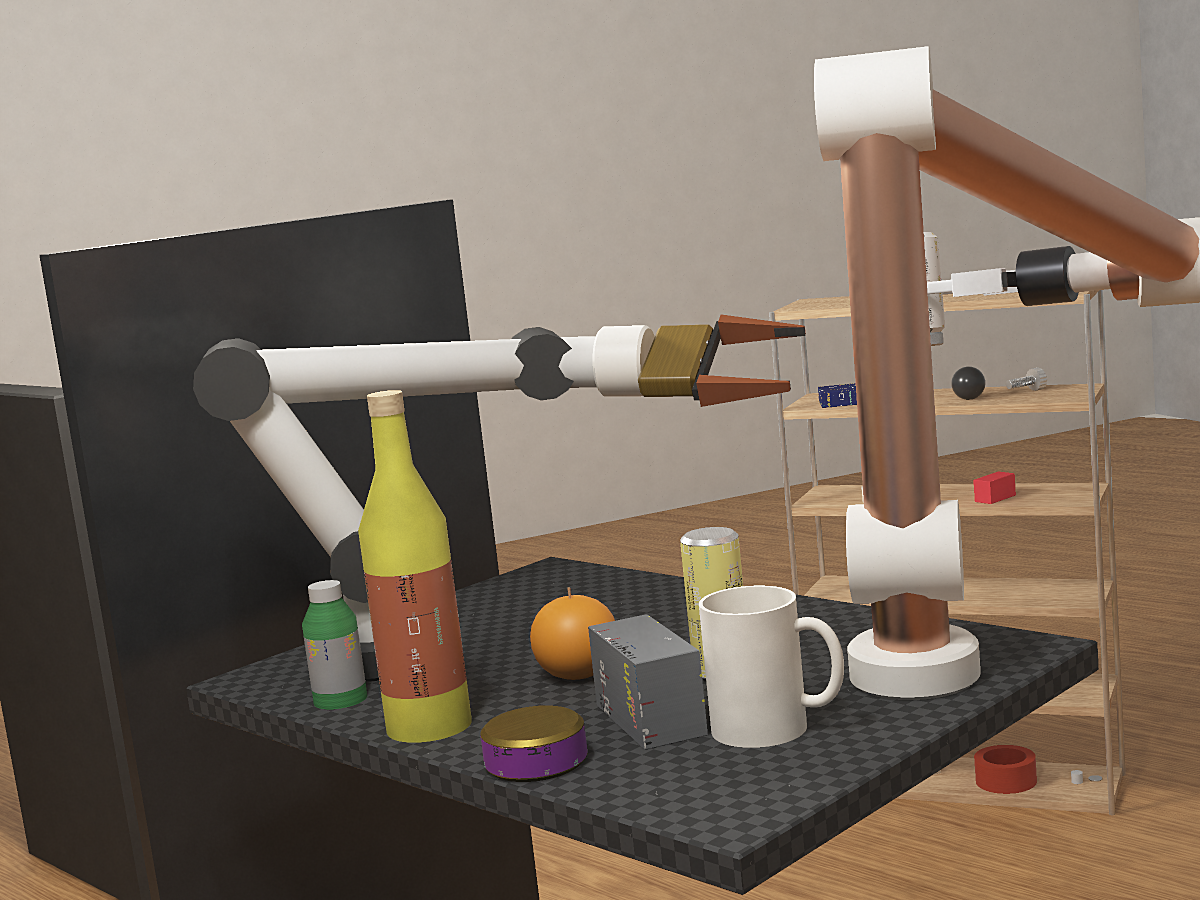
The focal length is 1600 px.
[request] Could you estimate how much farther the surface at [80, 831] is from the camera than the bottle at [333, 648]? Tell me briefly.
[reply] By about 1.38 m.
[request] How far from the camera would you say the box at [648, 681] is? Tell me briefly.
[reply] It's roughly 1.31 m from the lens.
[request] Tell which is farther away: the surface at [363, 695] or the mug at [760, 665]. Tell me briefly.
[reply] It's the surface at [363, 695].
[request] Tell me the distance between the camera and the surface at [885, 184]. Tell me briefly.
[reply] About 1.32 m from the camera.
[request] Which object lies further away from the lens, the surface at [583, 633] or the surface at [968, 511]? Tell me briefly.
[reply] The surface at [968, 511] is further.
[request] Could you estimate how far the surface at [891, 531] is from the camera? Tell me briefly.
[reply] It's about 1.35 m away.
